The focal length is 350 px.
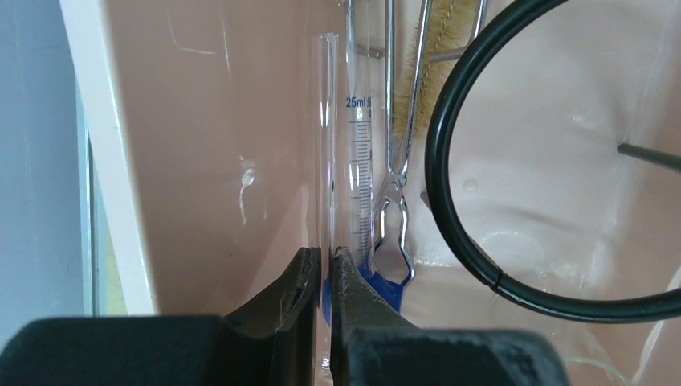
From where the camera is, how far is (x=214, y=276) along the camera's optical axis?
119 mm

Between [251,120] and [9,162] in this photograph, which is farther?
[9,162]

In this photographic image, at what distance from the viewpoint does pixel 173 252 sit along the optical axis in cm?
9.7

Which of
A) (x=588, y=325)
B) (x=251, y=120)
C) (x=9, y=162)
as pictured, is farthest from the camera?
(x=9, y=162)

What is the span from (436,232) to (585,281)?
92 millimetres

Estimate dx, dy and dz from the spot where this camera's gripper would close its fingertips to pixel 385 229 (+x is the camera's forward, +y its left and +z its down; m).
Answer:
(0.070, -0.033, -0.004)

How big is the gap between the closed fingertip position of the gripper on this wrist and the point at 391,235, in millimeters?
81

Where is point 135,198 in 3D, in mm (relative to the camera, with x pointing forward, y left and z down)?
(81, 50, 0)

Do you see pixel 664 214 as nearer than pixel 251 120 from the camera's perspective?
No

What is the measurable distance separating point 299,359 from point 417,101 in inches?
6.19

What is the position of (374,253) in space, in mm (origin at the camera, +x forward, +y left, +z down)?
(223, -19, 37)

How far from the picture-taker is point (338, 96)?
0.18 meters

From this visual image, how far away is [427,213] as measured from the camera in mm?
214

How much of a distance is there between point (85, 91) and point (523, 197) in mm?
203

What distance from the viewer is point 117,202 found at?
0.268ft

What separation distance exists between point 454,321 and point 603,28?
18.6 cm

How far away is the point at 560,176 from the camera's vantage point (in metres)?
0.19

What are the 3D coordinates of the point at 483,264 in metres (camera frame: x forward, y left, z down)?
(0.087, -0.035, 0.017)

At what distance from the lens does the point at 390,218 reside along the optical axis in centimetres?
21.7

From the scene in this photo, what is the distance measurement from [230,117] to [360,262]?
113 mm

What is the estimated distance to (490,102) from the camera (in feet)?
0.61

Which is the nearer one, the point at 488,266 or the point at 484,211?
the point at 488,266

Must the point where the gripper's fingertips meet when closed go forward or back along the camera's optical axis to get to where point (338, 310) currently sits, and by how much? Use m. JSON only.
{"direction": "back", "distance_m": 0.068}

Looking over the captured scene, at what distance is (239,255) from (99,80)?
0.08 m

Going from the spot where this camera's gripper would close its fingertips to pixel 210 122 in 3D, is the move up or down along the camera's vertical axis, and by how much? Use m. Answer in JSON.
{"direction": "up", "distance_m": 0.049}

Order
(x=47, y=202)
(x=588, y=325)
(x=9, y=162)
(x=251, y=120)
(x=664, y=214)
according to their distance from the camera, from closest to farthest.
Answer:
(x=251, y=120), (x=664, y=214), (x=588, y=325), (x=9, y=162), (x=47, y=202)

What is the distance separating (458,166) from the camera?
0.20m
